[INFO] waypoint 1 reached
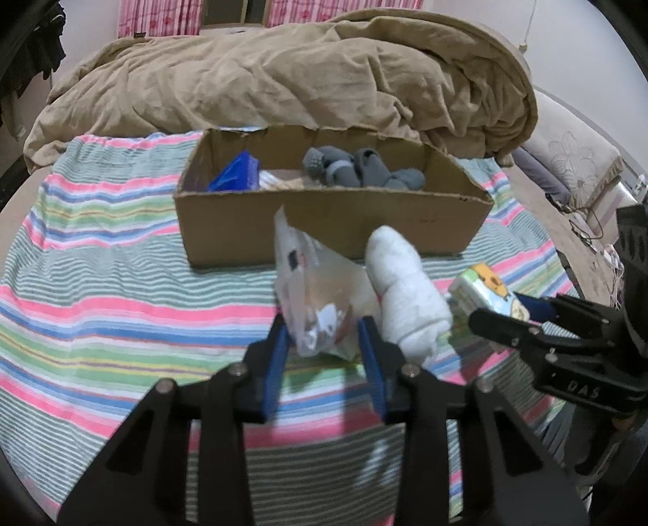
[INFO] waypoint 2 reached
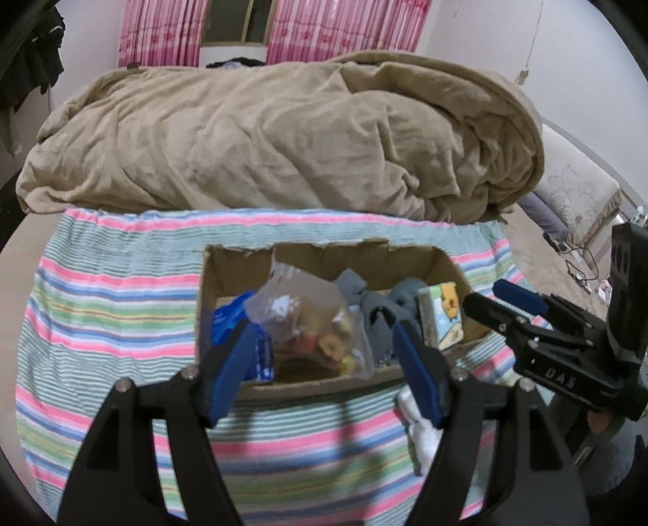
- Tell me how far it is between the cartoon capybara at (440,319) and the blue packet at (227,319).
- 19.3 centimetres
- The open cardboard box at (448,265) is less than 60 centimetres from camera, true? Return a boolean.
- true
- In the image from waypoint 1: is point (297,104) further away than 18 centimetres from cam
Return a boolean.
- true
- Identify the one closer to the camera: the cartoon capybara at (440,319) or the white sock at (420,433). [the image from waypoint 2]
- the white sock
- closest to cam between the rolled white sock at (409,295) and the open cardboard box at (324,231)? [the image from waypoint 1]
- the rolled white sock
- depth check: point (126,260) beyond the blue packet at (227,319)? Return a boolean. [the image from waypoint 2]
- true
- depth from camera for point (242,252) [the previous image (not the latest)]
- 16.4 centimetres
